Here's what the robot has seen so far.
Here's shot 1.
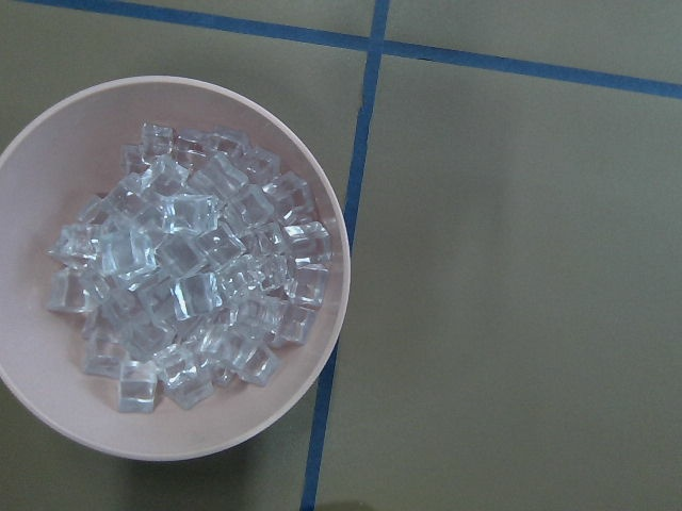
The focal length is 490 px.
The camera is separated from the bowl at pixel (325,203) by 274 mm.
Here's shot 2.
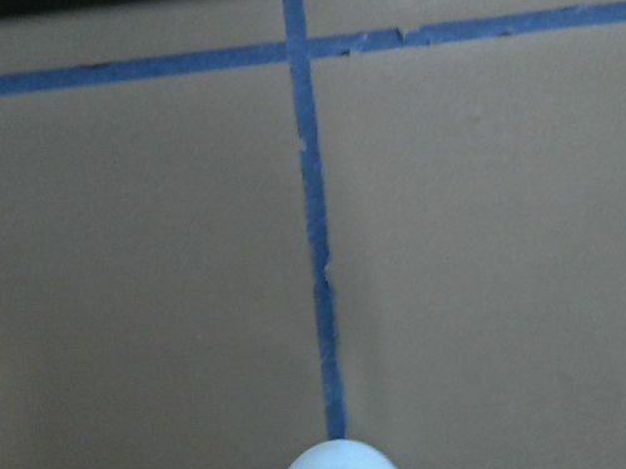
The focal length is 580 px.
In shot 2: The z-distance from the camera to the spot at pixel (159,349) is 267 mm.
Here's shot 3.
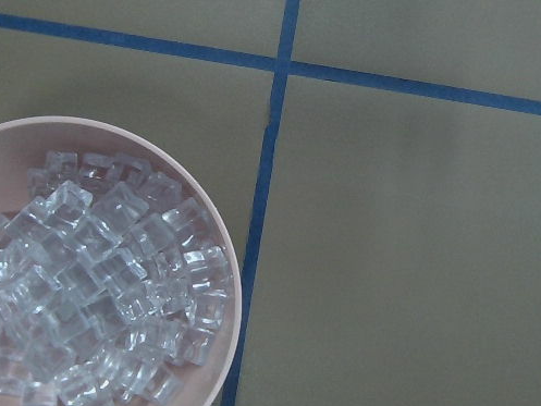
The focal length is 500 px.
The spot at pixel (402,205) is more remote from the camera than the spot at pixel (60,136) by 69 mm.
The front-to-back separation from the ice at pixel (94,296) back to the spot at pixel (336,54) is 53 mm.
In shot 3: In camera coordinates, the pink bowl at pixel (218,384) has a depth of 276 mm.
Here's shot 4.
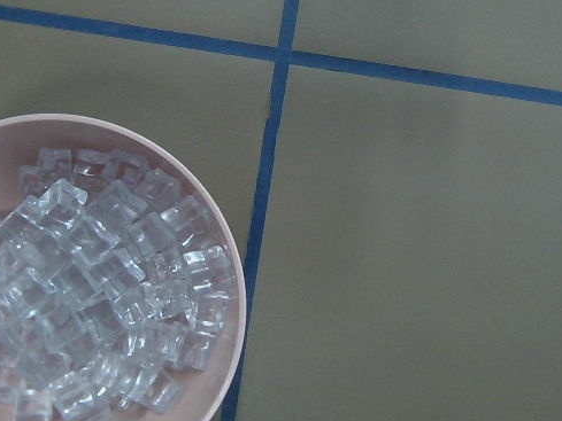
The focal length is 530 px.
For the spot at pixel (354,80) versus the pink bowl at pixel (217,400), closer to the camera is the pink bowl at pixel (217,400).
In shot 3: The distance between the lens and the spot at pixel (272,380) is 369 mm.
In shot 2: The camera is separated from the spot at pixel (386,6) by 275 mm.
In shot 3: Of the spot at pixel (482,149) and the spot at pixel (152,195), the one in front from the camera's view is the spot at pixel (152,195).
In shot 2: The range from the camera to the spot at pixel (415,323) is 263 mm.
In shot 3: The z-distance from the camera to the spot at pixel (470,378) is 367 mm.
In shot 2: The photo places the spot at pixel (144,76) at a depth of 276 mm.
